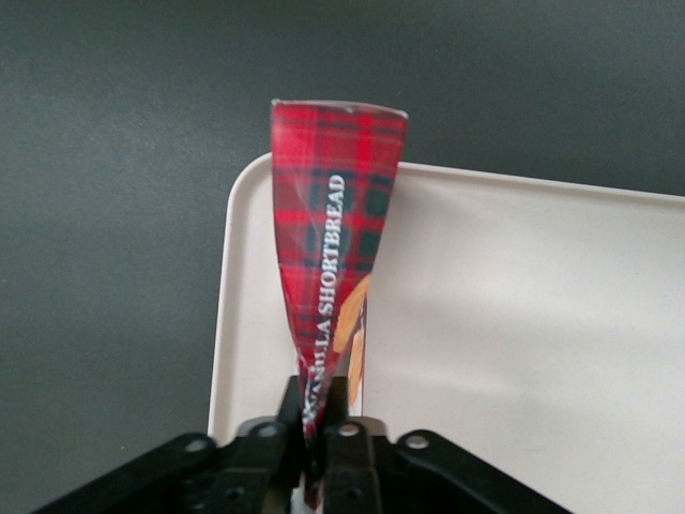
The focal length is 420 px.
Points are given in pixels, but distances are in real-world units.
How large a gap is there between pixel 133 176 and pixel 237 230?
0.067 meters

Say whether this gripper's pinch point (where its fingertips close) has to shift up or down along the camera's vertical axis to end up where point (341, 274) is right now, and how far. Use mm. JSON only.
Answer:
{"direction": "up", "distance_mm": 49}

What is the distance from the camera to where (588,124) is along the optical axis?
0.801ft

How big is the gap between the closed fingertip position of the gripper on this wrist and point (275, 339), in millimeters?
83

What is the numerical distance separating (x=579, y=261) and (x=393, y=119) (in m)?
0.185

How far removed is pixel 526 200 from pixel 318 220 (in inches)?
6.78

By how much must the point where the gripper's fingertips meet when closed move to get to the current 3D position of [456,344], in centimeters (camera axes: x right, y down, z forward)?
(7.8, -0.4, 8.4)

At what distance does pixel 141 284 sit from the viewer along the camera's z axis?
9.39 inches

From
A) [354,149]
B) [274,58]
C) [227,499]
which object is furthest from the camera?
[274,58]

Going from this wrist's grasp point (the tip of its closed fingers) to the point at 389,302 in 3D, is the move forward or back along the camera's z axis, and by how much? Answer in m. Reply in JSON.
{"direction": "forward", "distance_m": 0.081}

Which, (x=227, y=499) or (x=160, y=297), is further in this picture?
(x=160, y=297)

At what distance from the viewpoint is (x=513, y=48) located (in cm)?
24.0

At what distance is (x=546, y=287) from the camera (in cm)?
24.7

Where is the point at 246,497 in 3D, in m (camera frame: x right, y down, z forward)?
(-0.020, 0.048, 0.084)

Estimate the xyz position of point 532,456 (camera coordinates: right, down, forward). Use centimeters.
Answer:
(11.4, 11.9, 25.2)

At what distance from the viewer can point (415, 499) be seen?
106 millimetres

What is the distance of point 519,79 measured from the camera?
241 millimetres

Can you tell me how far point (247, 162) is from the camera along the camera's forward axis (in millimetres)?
237

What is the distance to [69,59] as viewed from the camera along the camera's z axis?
230mm

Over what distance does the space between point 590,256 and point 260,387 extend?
0.210 meters

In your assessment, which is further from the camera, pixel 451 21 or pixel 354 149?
pixel 451 21

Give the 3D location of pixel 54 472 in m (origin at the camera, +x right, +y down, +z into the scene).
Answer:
(-0.171, 0.123, 0.243)

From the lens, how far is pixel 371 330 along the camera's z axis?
0.245m

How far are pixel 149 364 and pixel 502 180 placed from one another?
23.1cm

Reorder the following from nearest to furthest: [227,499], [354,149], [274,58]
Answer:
[227,499]
[354,149]
[274,58]

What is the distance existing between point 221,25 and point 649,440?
1.165 ft

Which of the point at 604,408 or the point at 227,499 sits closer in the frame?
the point at 227,499
